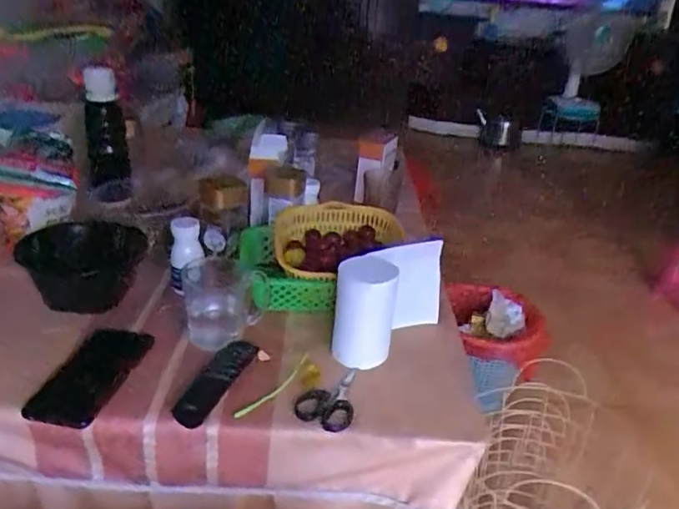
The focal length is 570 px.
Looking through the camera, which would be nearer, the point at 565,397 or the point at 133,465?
the point at 133,465

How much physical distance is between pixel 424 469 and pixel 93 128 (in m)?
0.862

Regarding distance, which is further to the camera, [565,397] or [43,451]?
[565,397]

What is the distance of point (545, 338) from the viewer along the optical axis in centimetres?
115.1

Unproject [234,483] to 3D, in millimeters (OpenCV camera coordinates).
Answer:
(-118, 259, 641)

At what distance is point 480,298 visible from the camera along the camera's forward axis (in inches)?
52.76

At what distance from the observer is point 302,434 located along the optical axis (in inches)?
24.34

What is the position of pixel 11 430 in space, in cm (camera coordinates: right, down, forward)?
(-35.1, 18.8, 60.5)

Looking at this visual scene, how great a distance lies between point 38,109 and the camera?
1077mm

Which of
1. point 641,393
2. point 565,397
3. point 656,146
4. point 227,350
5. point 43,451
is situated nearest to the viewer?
point 43,451

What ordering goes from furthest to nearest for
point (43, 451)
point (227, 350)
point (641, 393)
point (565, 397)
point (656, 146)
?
point (656, 146) > point (641, 393) > point (565, 397) > point (227, 350) > point (43, 451)

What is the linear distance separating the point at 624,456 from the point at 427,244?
48.7 centimetres

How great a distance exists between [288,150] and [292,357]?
46.3cm

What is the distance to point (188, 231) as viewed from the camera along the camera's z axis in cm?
77.2

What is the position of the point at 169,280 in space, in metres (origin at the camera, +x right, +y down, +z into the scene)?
(-0.251, 0.039, 0.837)

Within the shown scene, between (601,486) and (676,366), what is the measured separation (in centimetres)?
65.2

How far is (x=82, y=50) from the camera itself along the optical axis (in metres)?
1.061

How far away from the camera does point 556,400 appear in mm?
875

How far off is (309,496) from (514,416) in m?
0.403

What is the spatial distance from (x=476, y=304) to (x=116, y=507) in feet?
2.989

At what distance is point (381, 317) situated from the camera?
69.4 cm

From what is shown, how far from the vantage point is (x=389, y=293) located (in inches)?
26.23

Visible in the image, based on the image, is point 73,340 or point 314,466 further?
point 73,340
